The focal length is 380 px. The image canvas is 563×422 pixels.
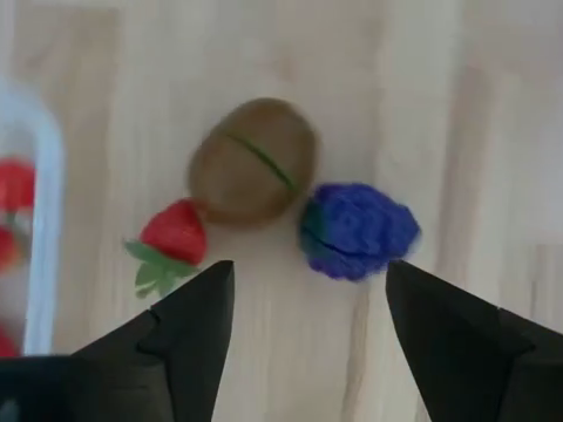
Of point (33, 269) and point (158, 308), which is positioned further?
point (33, 269)

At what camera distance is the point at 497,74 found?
0.735 feet

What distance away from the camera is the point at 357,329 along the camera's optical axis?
0.711 ft

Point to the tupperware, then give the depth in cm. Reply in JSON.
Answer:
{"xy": [46, 223], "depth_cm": 18.7}

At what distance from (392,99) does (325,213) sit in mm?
89

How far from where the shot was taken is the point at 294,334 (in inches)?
8.30

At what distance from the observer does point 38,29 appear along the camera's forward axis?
7.22 inches

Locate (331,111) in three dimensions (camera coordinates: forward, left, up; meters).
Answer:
(0.209, -0.027, 0.054)

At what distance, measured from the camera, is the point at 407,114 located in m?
0.22

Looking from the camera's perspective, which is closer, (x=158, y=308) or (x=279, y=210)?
(x=158, y=308)

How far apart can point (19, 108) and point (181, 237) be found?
104mm

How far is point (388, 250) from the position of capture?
0.578ft

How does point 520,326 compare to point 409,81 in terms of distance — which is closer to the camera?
point 520,326

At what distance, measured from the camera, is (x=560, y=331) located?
0.24 metres

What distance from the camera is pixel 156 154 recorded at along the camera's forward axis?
0.20 m

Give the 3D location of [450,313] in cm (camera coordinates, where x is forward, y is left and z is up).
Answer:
(7.3, -3.3, -2.0)

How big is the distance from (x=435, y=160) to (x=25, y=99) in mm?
219

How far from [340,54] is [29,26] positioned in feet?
0.51
